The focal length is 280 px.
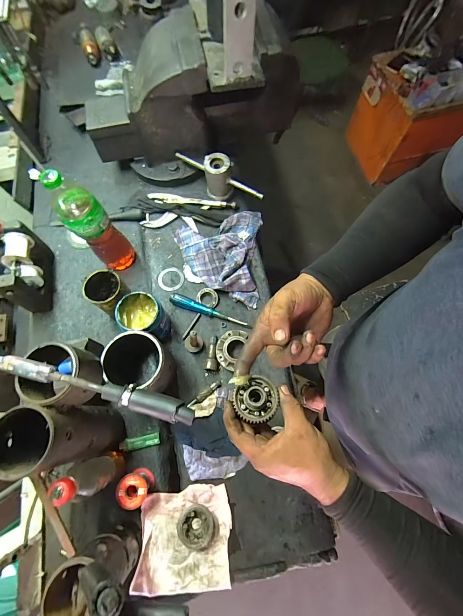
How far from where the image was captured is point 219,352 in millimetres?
611

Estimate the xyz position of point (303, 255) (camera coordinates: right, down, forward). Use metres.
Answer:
(0.425, -0.312, 1.629)

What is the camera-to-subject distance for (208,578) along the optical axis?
0.48 m

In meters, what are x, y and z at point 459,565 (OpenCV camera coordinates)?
(0.249, 0.282, 0.302)

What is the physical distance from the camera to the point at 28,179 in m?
0.78

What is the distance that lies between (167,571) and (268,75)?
0.95 m

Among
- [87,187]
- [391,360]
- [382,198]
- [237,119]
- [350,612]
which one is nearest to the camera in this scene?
[391,360]

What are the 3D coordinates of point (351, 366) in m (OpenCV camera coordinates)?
(0.174, 0.086, 0.402)

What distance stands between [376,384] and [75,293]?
67.1 centimetres

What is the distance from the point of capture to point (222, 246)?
0.67m

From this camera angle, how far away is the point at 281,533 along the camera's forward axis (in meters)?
0.51

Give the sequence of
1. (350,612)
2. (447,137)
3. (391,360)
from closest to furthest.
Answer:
(391,360) < (350,612) < (447,137)

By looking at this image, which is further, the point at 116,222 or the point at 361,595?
the point at 361,595

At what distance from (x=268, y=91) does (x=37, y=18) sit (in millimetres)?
961

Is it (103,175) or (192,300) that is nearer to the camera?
(192,300)

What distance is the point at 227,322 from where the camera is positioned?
2.127 ft

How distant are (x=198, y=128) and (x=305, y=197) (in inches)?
44.89

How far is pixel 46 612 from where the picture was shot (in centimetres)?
34.4

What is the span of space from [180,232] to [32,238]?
0.33 m

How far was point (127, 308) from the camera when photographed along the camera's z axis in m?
0.59

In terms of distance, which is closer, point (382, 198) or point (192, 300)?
point (382, 198)

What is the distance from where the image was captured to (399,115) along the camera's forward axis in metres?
1.37

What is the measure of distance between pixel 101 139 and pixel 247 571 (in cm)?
97.7
